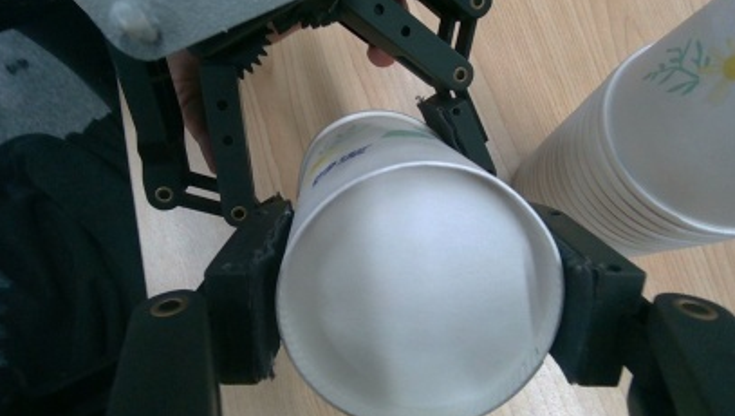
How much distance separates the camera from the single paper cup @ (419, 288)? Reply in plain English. About 7.4 cm.
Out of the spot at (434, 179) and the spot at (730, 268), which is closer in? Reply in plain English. The spot at (434, 179) is closer.
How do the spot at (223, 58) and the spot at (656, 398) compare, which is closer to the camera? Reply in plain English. The spot at (656, 398) sits closer.
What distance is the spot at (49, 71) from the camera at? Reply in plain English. That's 101.2 cm.
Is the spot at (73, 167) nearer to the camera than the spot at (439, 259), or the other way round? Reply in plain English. Closer: the spot at (439, 259)
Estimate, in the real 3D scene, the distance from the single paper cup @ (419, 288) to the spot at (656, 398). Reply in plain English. Close to 4.1 cm.
